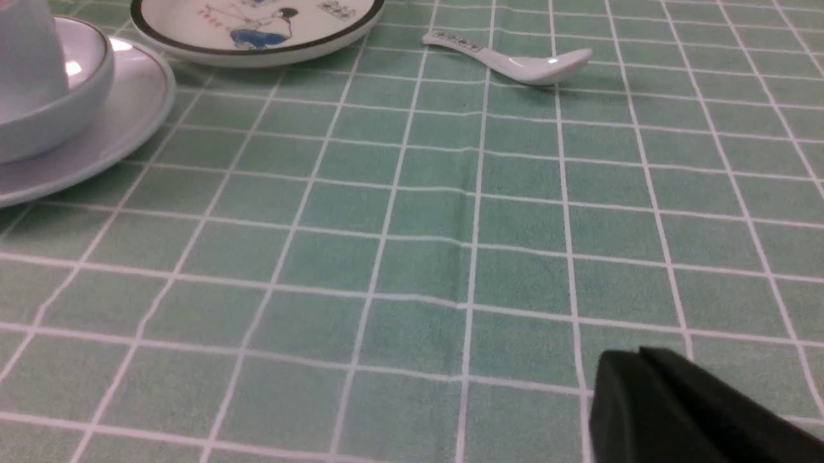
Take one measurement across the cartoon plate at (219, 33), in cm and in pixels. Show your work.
Actual size ≈ 15.4 cm
Opposite edges: (141, 33), (365, 33)
Size in the image = 365 - 141 = 224 px
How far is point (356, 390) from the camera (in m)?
0.243
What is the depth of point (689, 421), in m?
0.088
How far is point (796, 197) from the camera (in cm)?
33.3
